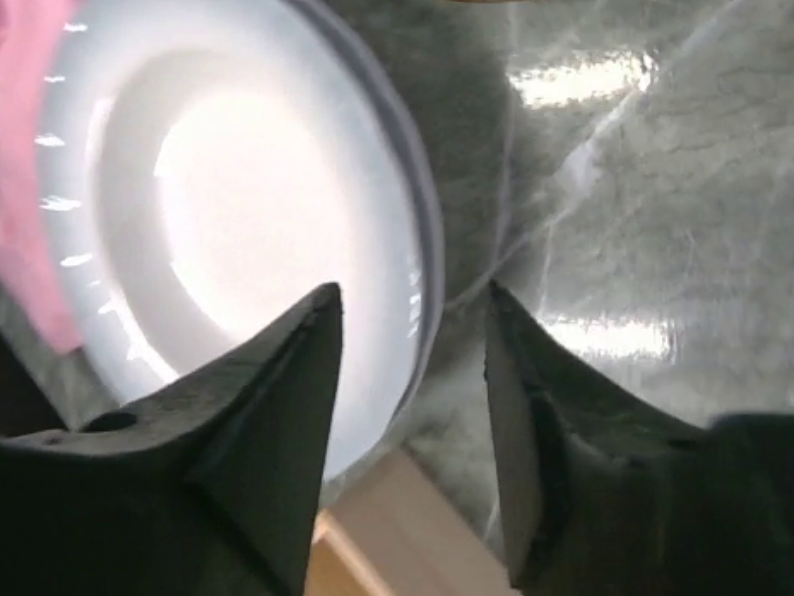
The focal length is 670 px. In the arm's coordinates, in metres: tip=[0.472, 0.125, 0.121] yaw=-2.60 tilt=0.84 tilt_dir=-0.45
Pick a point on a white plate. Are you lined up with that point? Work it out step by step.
White plate: at (225, 177)
Going straight down, the gripper lands at: (574, 220)
Error right in the picture: about -0.146 m
Error up in the picture: about 0.007 m
Picture right, in the arm's axes = (cos(yaw), sin(yaw)) = (cos(-2.60), sin(-2.60)) = (-0.857, -0.516)
Picture up, in the arm's axes = (-sin(yaw), cos(yaw)) = (0.516, -0.857)
Move = error right * picture right + error up * picture up = -0.146 * (-0.857, -0.516) + 0.007 * (0.516, -0.857) = (0.129, 0.069) m
Target = tip + move = (0.472, 0.125) + (0.129, 0.069) = (0.601, 0.194) m
Length of the move = sqrt(0.129^2 + 0.069^2) = 0.146 m
Lined up (within 0.02 m)? 0.146 >= 0.02, so no
